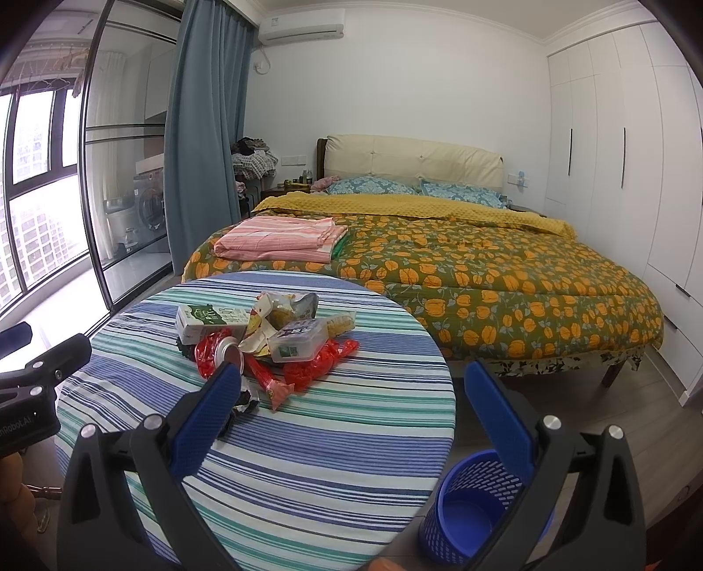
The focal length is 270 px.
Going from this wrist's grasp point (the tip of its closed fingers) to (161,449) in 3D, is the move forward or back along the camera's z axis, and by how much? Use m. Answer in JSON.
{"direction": "back", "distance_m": 0.077}

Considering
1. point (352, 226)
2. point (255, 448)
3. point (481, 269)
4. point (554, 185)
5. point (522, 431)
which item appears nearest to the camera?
point (522, 431)

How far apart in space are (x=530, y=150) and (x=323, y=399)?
9.742 ft

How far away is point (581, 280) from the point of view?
2.149ft

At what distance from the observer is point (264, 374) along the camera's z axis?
314 millimetres

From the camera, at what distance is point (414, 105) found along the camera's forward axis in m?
2.036

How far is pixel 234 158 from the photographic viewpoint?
2.020m

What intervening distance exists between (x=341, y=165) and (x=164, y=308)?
6.919 ft

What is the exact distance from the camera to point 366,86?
200.7 centimetres

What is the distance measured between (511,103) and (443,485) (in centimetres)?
300.0

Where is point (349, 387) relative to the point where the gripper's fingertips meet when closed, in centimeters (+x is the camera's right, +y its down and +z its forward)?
(-0.3, 9.2, 21.4)

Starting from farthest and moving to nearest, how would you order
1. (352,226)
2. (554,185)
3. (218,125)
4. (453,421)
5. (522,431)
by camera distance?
(554,185), (218,125), (352,226), (453,421), (522,431)

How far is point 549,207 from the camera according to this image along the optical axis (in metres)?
2.153

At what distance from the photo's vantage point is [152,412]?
0.865ft

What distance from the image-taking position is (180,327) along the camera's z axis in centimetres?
32.4

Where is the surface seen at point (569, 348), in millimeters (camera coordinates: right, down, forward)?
(593, 156, 546)

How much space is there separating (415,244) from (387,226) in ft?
0.666

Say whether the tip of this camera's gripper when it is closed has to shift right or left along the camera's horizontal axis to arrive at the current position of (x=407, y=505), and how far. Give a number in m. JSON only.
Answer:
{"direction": "right", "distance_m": 0.053}

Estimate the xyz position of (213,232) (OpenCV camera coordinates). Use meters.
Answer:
(-1.049, -0.448, 1.843)

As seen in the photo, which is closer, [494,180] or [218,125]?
[218,125]

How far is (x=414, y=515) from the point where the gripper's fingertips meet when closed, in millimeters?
193

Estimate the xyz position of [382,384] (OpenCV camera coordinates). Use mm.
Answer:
(43, 126, 348)

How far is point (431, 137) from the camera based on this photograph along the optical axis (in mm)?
2156

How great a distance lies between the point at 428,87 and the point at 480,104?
52.8 cm

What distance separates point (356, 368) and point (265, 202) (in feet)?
3.615

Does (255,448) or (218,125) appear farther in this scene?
(218,125)
